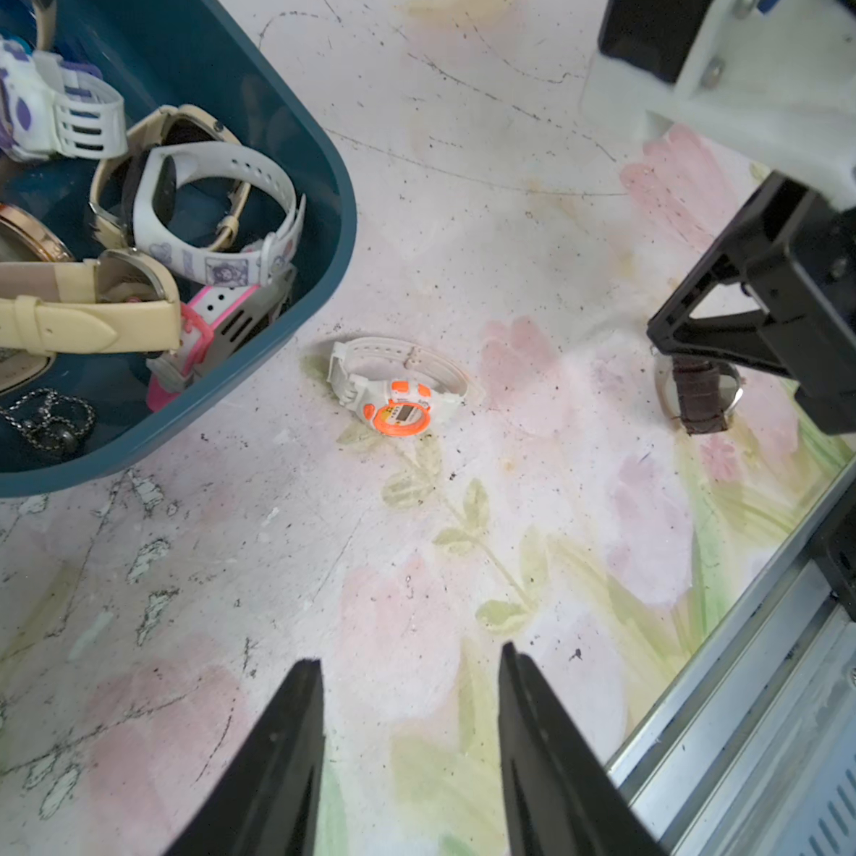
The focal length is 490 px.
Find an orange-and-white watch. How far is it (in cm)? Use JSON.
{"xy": [401, 405], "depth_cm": 21.3}
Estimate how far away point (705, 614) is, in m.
0.270
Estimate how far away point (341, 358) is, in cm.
21.3
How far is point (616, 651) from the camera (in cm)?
24.7
